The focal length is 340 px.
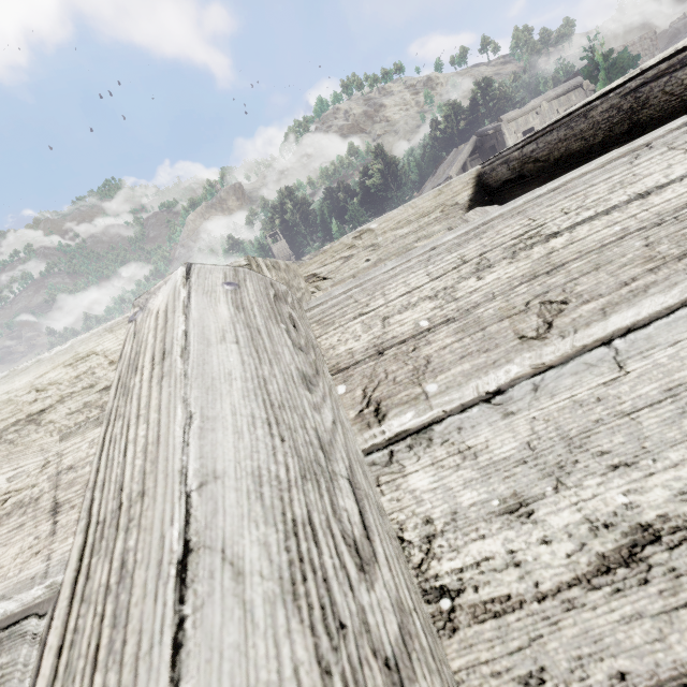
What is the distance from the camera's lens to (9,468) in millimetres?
1137

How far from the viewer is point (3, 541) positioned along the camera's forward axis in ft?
3.15

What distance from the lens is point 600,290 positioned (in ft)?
2.68

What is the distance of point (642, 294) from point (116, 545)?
1.09 metres

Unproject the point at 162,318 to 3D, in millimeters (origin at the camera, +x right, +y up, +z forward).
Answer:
(-430, 60, 816)

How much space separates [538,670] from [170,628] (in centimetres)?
48

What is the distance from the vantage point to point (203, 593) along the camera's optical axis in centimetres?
37

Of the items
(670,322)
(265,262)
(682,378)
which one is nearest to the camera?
(682,378)

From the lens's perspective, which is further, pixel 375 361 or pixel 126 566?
pixel 375 361

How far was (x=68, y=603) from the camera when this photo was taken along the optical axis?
0.43 meters

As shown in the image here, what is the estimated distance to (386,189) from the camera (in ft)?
198

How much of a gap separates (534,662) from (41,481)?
4.41ft

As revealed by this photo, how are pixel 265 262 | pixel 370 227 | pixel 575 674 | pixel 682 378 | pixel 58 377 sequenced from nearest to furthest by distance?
pixel 575 674 → pixel 682 378 → pixel 58 377 → pixel 265 262 → pixel 370 227

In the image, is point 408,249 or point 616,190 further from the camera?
point 408,249

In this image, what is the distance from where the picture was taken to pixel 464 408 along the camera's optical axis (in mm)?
742

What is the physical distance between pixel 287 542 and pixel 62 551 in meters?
0.82

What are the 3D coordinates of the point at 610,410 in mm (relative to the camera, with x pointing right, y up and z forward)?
(496, -125, 639)

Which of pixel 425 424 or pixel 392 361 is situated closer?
pixel 425 424

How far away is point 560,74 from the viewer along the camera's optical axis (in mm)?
67938

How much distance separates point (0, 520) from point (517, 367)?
1505 mm

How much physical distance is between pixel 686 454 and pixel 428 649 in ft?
1.67

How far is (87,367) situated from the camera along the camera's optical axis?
1162 mm

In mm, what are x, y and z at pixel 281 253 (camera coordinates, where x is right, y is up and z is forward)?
(-12657, 18380, 70438)
